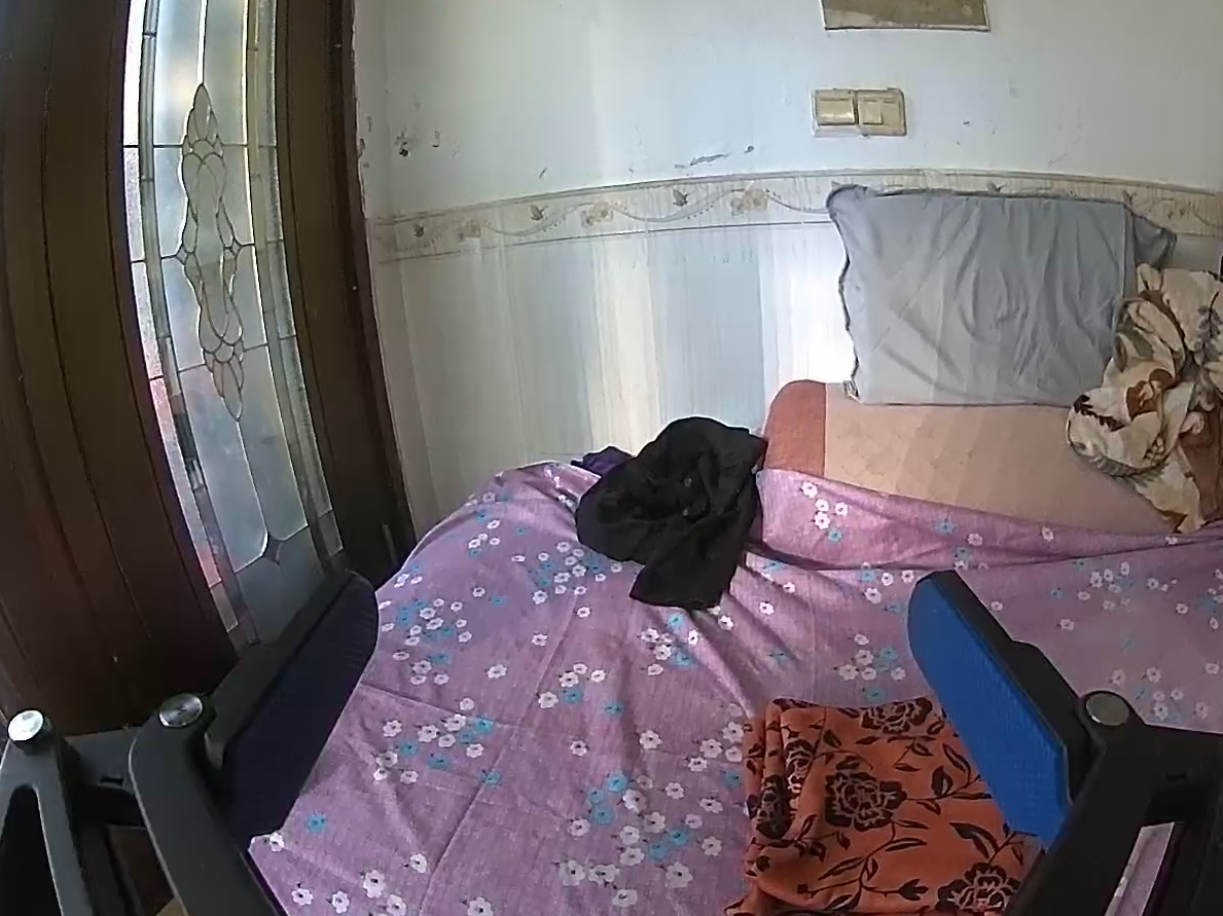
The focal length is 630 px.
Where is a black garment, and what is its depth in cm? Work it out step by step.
Position in the image: (678, 510)
Edge pixels: (601, 480), (747, 537)
Apparent span = √((747 - 601)² + (537 - 480)²) = 157 px
Real span ≈ 24.4 cm
Depth = focal length × real span / apparent span = 630 × 24.4 / 157 = 97.9 cm
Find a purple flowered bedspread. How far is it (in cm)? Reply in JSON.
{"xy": [517, 826], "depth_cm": 44.9}
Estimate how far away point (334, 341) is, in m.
1.15
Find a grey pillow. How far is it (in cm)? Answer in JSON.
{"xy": [975, 296], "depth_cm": 91.8}
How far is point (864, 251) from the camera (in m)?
0.97
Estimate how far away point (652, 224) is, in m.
1.15
